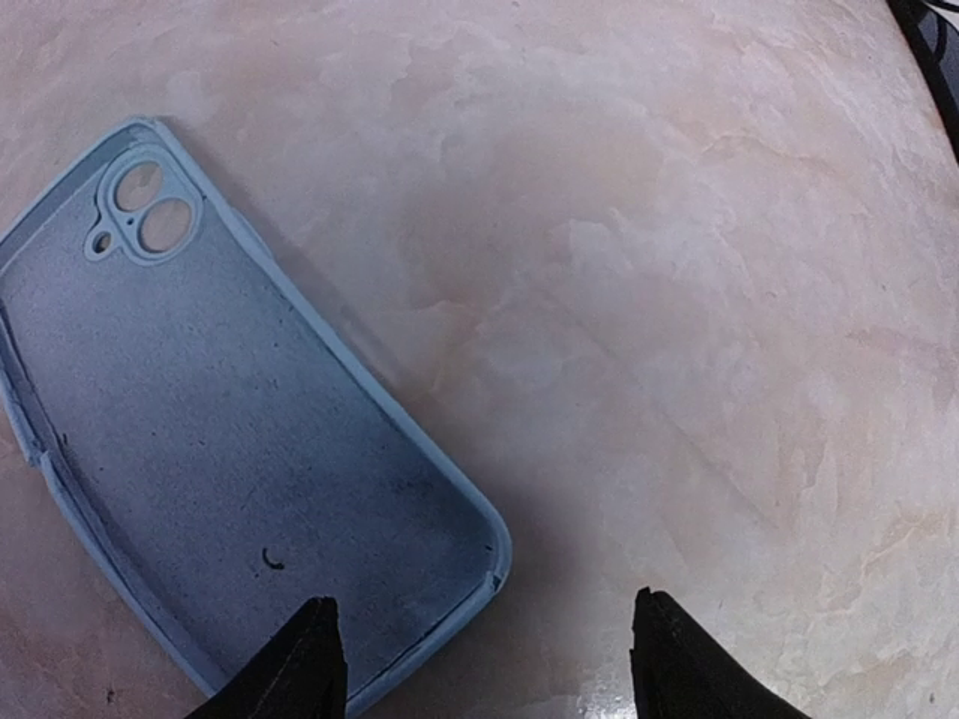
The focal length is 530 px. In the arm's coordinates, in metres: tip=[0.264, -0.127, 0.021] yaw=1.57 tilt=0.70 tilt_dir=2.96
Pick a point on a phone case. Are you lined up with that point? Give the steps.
Phone case: at (225, 435)
Spot straight below the gripper: (479, 609)
Error right in the picture ~ -0.056 m
Error up in the picture ~ 0.037 m
Picture right, in the arm's axes = (cos(yaw), sin(yaw)) = (cos(1.57), sin(1.57)) = (0.001, 1.000)
Picture up, in the arm's axes = (-sin(yaw), cos(yaw)) = (-1.000, 0.001)
Move = error right * picture right + error up * picture up = -0.056 * (0.001, 1.000) + 0.037 * (-1.000, 0.001) = (-0.037, -0.056) m
Target = tip + move = (0.264, -0.127) + (-0.037, -0.056) = (0.227, -0.183) m
Distance to move = sqrt((-0.037)**2 + (-0.056)**2) = 0.067 m
Lined up (within 0.02 m)? 0.067 >= 0.02, so no
